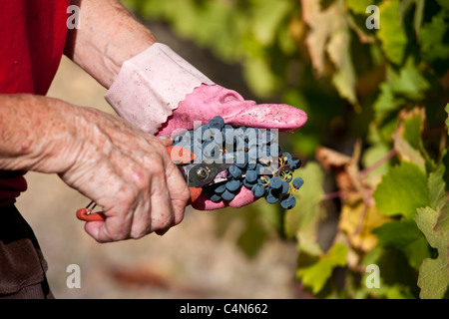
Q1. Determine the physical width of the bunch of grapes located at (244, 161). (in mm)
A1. My estimate is 95 millimetres.

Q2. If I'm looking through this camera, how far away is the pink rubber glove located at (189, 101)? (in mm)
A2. 1099 millimetres from the camera.

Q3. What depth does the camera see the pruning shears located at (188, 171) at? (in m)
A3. The pruning shears located at (188, 171) sits about 1.020 metres away.

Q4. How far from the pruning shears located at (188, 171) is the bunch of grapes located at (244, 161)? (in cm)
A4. Somewhere around 6.8 centimetres.

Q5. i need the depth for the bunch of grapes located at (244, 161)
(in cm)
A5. The camera is 102.4 centimetres from the bunch of grapes located at (244, 161).

